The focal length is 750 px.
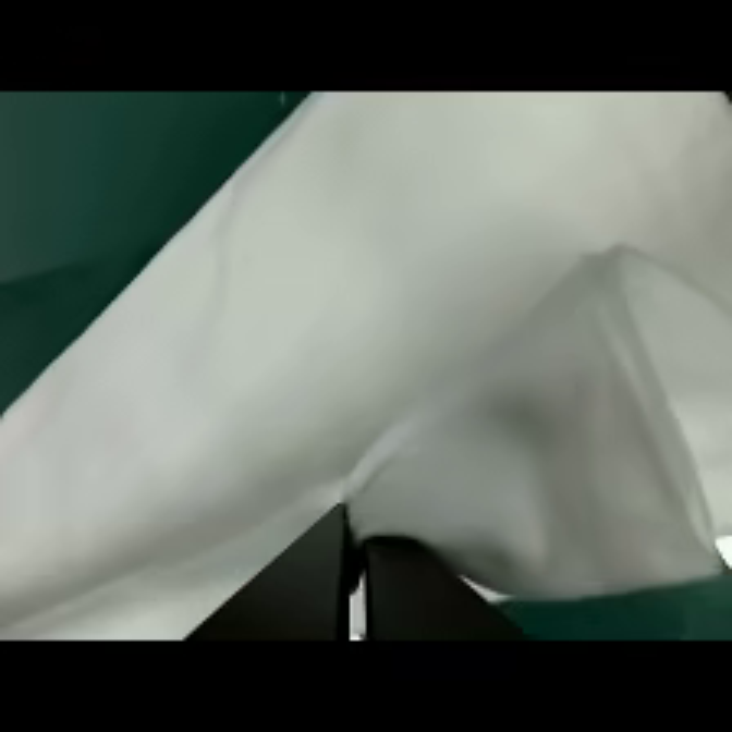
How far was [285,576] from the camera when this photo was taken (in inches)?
4.94

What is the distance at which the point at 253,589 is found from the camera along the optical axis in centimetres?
12.0

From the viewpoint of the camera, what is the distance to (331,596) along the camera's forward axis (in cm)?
12.3

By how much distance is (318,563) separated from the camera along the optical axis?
5.17 inches

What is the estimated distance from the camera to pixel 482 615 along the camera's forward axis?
0.363 feet

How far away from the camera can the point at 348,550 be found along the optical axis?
0.145 meters

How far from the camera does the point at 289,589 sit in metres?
0.120

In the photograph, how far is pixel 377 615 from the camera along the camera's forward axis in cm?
12.3

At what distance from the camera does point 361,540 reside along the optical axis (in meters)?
0.146
